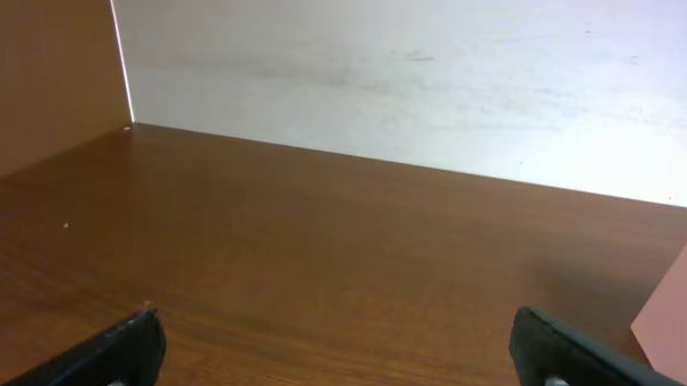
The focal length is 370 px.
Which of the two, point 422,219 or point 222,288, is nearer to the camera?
point 222,288

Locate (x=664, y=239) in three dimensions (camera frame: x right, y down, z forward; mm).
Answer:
(416, 60, 473)

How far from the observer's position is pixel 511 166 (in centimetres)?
59.2

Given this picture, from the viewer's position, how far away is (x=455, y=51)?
1.755ft

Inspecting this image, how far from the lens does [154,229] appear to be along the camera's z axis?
1.335ft

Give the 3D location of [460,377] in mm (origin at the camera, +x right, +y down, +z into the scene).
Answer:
(88, 139, 274)

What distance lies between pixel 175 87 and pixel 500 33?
541mm

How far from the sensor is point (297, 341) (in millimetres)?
291

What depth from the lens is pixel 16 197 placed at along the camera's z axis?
443mm

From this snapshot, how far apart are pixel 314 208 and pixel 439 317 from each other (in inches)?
8.38

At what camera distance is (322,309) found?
323 mm

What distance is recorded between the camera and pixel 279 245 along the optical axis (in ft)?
1.32

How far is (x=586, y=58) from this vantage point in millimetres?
503

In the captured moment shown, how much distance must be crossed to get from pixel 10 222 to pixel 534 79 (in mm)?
683

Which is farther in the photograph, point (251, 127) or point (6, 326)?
point (251, 127)

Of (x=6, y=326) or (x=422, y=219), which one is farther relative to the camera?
(x=422, y=219)

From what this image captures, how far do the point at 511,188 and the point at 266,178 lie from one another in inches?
14.85
